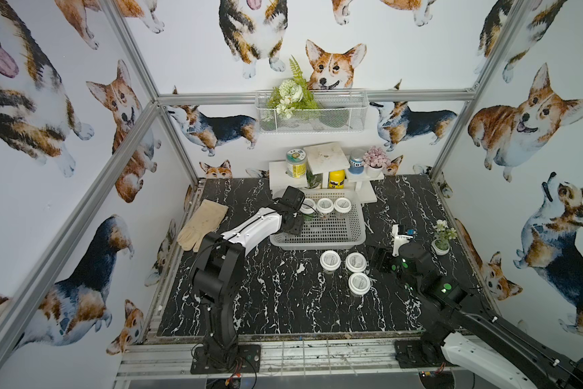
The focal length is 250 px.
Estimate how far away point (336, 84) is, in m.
0.931
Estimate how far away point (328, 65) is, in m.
0.885
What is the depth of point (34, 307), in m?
0.475
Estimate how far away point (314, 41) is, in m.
0.831
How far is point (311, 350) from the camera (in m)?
0.773
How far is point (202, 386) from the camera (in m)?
0.712
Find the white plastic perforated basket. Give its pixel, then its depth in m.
(334, 231), 1.037 m
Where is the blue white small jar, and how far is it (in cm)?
(356, 166), 99.4 cm
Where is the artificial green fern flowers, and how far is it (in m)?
(289, 95), 0.811 m
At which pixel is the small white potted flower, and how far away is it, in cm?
(440, 245), 93.8 cm
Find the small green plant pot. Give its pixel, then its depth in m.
(313, 180), 1.120 m
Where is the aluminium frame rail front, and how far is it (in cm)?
(138, 360), 76.2 cm
